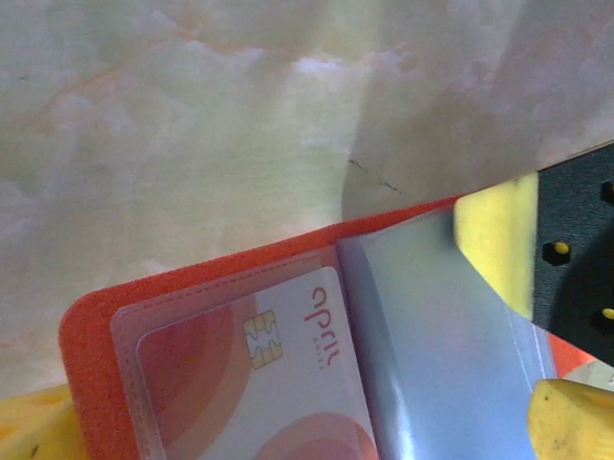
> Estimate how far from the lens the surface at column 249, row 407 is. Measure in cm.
9.4 cm
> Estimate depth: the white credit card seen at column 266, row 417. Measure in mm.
96 mm
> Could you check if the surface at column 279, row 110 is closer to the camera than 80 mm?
nope
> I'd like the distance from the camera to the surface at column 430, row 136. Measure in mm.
141 mm
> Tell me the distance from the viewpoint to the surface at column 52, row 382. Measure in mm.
109 mm
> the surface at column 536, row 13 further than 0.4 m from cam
nope
